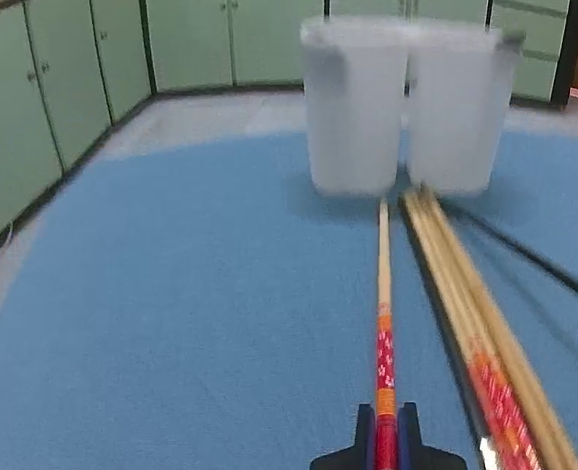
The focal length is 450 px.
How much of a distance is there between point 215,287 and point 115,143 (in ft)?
5.966

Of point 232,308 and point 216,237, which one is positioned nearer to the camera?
point 232,308

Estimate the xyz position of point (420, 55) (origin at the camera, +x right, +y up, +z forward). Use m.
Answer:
(0.078, 0.118, 0.262)

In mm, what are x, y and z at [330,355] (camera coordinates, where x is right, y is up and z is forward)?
(19, -59, 212)

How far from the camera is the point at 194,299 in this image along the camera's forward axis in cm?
25.4

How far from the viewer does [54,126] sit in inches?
58.41

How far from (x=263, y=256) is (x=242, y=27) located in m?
2.000

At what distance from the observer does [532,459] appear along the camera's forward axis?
0.479 ft

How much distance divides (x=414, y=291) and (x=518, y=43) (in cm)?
18.1

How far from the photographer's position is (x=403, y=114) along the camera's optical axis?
0.301 m

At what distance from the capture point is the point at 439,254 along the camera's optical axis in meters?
0.257

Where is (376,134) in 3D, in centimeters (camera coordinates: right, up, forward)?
(5.8, 7.0, 29.8)

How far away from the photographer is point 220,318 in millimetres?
240

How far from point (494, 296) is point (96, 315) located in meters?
0.237

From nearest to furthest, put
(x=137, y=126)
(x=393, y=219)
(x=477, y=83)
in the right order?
(x=477, y=83) < (x=393, y=219) < (x=137, y=126)

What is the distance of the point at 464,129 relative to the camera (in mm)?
289

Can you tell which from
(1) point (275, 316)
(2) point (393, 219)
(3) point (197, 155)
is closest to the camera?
(1) point (275, 316)

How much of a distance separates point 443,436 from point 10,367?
0.245 metres

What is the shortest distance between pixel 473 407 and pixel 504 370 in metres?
0.028

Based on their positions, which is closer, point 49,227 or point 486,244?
point 486,244

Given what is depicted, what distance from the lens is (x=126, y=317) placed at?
0.814ft

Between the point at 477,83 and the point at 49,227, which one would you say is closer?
the point at 477,83

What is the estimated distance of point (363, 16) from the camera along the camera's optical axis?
6.052 feet
